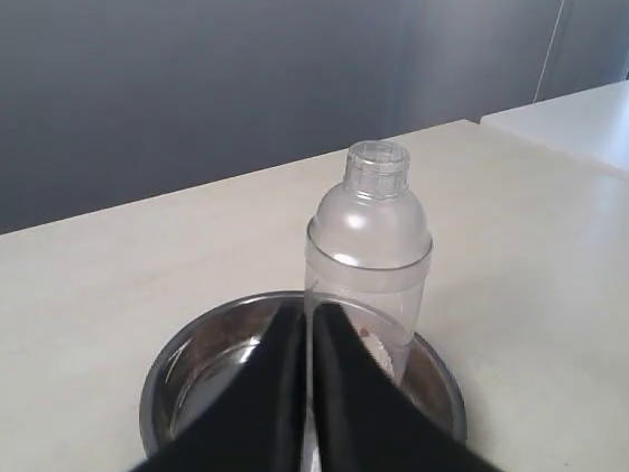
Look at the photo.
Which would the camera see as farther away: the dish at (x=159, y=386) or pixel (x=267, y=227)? pixel (x=267, y=227)
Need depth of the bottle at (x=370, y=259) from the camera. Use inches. 13.9 in
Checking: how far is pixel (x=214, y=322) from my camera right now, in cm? 48.0 cm
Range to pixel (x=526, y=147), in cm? 95.6 cm
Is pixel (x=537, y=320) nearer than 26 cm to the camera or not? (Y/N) N
